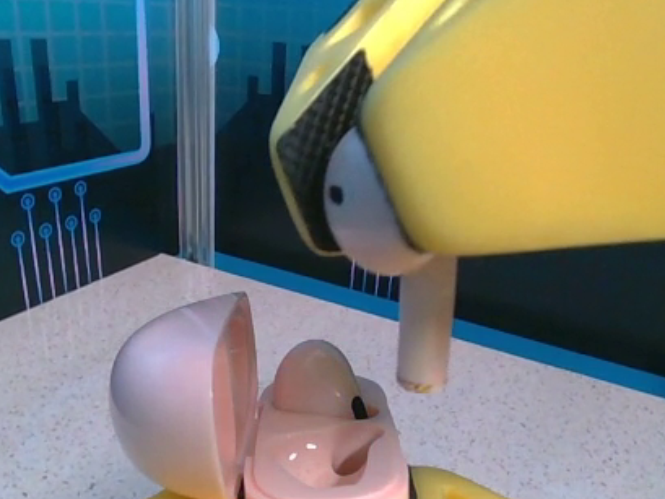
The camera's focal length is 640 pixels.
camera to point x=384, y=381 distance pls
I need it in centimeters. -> about 63.0 cm
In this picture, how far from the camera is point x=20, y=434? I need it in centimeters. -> about 51.2 cm
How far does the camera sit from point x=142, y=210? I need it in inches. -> about 33.9 in
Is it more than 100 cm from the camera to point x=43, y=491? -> no
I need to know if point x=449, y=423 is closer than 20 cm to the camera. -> no
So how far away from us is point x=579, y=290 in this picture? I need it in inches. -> about 28.1 in
